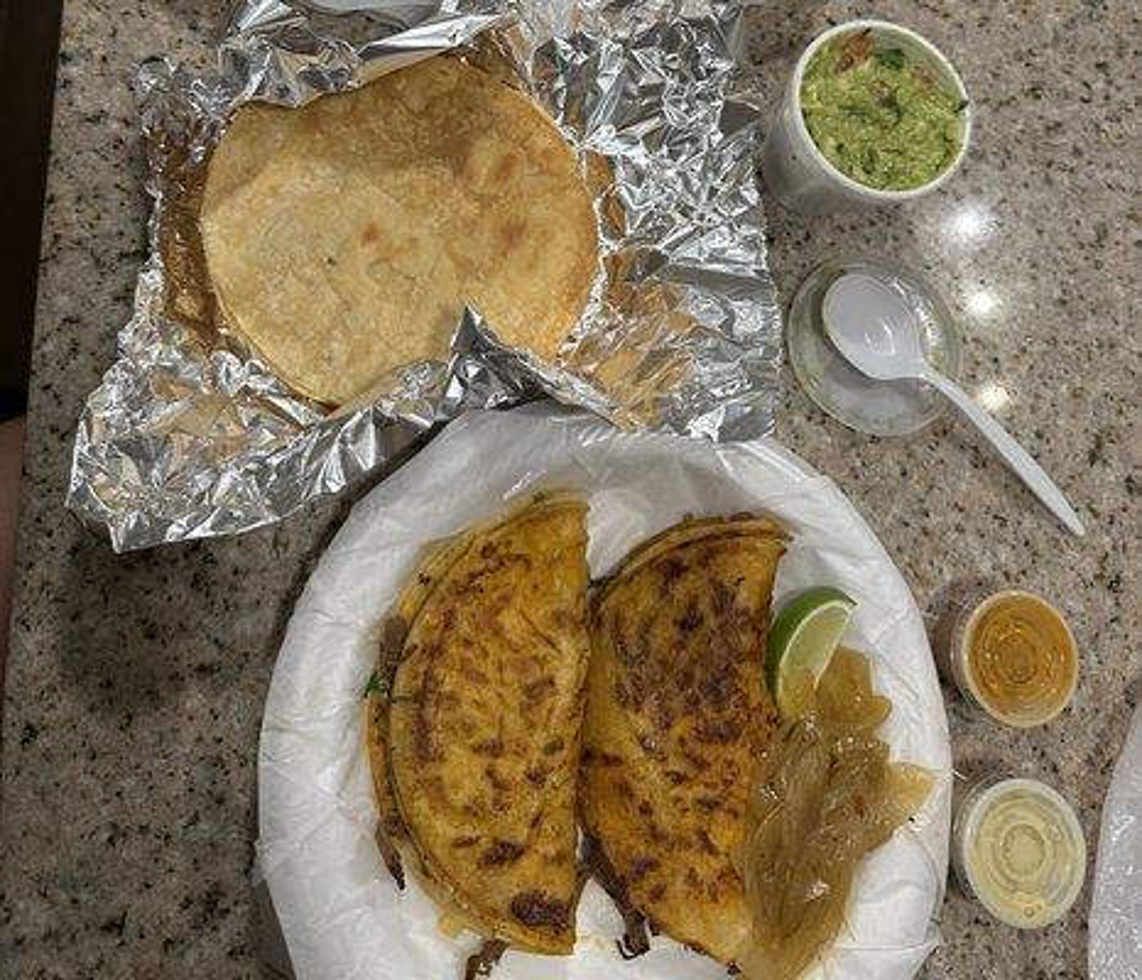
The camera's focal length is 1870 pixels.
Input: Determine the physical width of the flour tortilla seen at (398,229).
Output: 12.8 centimetres
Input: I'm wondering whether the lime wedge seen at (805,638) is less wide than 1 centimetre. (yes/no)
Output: no
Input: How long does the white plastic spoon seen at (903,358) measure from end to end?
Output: 12.8 centimetres
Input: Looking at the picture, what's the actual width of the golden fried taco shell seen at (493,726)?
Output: 6.7 centimetres
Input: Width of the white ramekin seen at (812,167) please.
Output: 7.6 centimetres
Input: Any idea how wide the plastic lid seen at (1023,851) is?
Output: 5.2 centimetres
